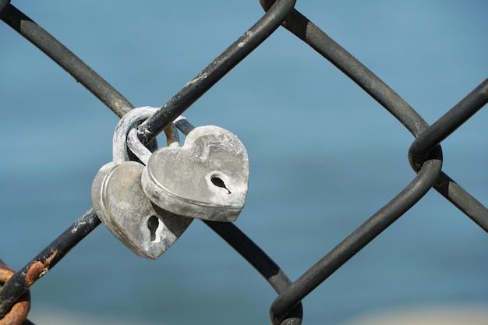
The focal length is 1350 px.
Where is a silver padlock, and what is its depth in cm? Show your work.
Location: (132, 199)
Endpoints: (118, 124), (150, 258)
Span in pixels = sqrt((150 - 118)**2 + (258 - 124)**2) = 138 px
Physical span ~ 3.6 cm
Depth = focal length * physical span / span in pixels = 1350 * 3.6 / 138 = 35.2 cm
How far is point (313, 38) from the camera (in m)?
0.368
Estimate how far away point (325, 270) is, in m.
0.365
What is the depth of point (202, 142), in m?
0.356
